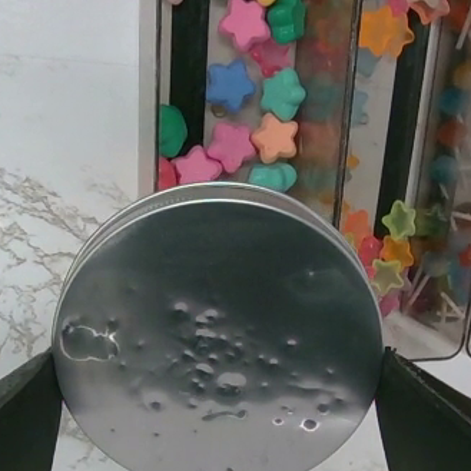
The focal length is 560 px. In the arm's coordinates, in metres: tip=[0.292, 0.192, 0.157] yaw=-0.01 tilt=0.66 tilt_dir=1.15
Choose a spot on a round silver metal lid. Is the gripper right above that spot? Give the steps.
Round silver metal lid: pixel (219, 342)
Where the gripper would land: (221, 368)
Error right in the picture ≈ -0.003 m
Error up in the picture ≈ 0.012 m
Picture right, in the arm's axes = (cos(yaw), sin(yaw)) = (cos(-0.01), sin(-0.01)) = (1.000, -0.010)
Picture up, in the arm's axes = (-sin(yaw), cos(yaw)) = (0.010, 1.000)
Move = error right × picture right + error up × picture up = -0.003 × (1.000, -0.010) + 0.012 × (0.010, 1.000) = (-0.003, 0.012) m
Goal = tip + move = (0.292, 0.192) + (-0.003, 0.012) = (0.289, 0.204) m
Distance to move = √((-0.003)² + 0.012²) = 0.012 m
Lined up (within 0.02 m)? 0.012 < 0.02, so yes
